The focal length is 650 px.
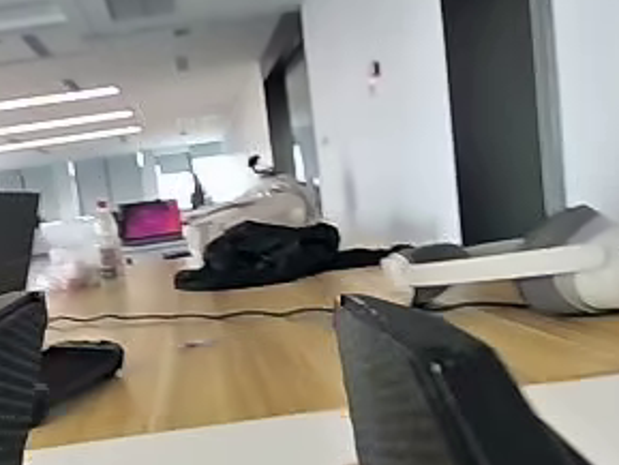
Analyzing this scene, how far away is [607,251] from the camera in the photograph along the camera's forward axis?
0.68m

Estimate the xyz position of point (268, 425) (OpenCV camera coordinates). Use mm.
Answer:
(-29, 140, 463)

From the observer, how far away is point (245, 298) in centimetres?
103.3

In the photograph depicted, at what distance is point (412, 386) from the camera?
0.07 meters

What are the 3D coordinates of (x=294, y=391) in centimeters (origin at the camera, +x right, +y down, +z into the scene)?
(-1.3, 13.7, 55.5)

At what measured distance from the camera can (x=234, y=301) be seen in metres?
1.04

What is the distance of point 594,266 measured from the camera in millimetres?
679

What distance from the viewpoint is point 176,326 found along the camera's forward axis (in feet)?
2.87

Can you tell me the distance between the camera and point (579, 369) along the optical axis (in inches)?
21.29

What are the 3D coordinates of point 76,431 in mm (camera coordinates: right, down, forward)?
(-187, 160, 490)

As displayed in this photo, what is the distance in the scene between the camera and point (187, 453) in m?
0.42

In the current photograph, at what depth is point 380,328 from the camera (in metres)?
0.08
